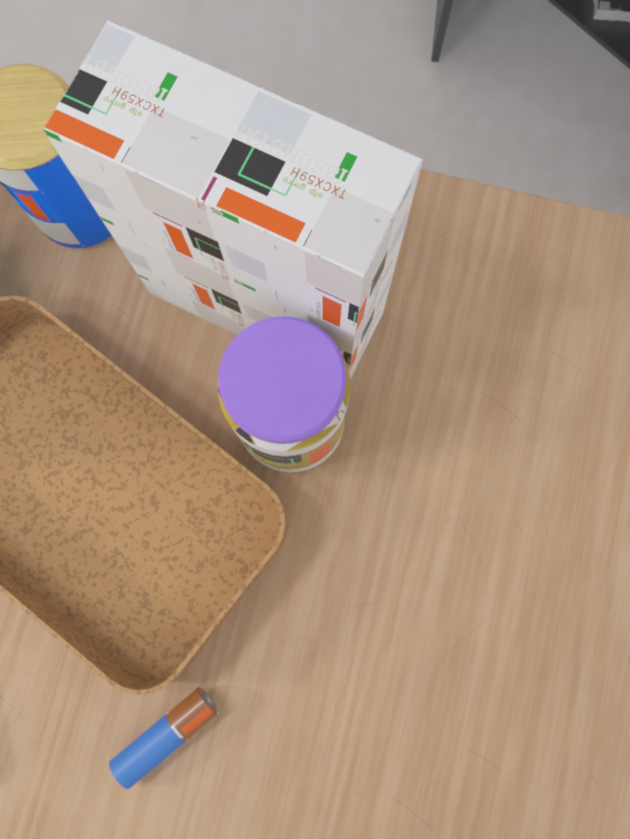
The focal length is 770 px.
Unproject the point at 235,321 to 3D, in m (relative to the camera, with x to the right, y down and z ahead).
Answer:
(-0.052, -0.064, 0.500)

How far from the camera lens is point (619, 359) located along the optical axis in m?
0.532

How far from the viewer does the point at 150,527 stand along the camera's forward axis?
0.509 metres

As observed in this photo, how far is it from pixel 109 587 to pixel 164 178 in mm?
285

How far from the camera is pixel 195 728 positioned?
18.71 inches

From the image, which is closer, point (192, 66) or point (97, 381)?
point (192, 66)

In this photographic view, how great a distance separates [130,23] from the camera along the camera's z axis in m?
1.443

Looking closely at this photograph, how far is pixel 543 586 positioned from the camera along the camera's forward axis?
19.91 inches

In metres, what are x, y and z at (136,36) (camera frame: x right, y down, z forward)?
(-0.079, -0.169, 0.338)

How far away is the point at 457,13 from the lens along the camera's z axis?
1442 millimetres

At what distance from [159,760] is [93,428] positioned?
0.710 ft

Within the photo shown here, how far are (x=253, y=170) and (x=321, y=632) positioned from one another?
0.303 meters

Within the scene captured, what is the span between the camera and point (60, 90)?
1.429 ft

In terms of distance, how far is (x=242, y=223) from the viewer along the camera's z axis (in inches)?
12.84

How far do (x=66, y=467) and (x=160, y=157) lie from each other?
0.258m

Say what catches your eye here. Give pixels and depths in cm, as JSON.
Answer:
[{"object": "box", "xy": [235, 191], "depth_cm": 32.5}, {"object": "can", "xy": [39, 160], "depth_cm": 43.1}]

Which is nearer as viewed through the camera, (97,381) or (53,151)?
(53,151)

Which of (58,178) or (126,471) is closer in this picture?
(58,178)
